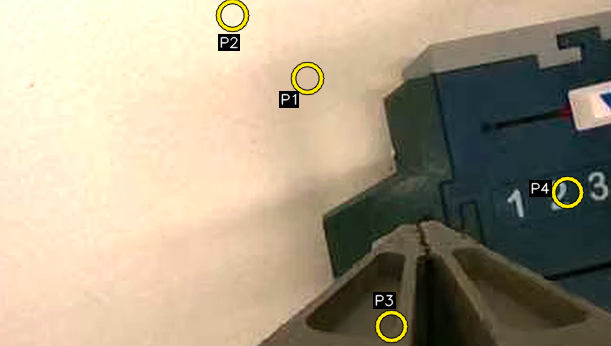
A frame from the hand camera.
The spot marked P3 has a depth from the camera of 0.092 meters.
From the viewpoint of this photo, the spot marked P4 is 0.235 meters away.
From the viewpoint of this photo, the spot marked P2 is 0.321 meters away.
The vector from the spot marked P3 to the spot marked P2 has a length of 0.252 meters.
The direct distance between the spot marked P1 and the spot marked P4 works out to 0.135 meters.
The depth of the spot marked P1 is 0.321 meters.
